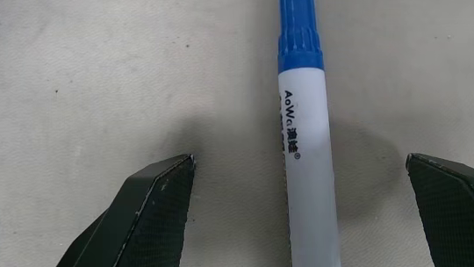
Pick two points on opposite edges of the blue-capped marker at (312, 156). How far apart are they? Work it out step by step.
Real span ≈ 1.3 cm
Edge pixels: (285, 158), (330, 155)
Span in the image = √((330 − 285)² + (158 − 155)²) = 45 px
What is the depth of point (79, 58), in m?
0.109
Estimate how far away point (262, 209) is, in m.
0.103
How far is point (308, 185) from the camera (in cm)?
9.2
